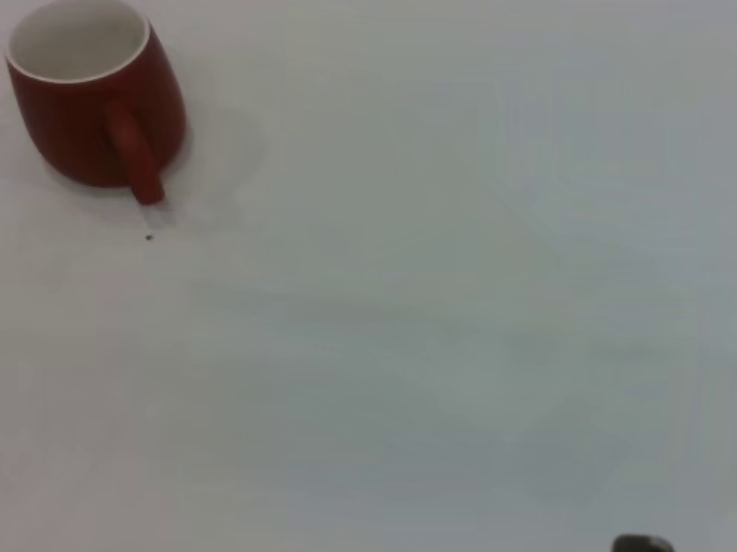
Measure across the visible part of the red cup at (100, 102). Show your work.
Physical span: about 9.0 cm
Edge pixels: (28, 132), (172, 74)
Span in pixels = sqrt((172 - 28)^2 + (132 - 74)^2) = 155 px
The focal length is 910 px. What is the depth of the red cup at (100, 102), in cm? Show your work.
Depth = focal length * physical span / span in pixels = 910 * 9.0 / 155 = 52.8 cm
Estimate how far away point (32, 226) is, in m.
0.565
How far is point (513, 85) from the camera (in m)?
0.644
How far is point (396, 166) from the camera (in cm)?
60.2
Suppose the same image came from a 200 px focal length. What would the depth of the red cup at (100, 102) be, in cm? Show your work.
Depth = focal length * physical span / span in pixels = 200 * 9.0 / 155 = 11.6 cm
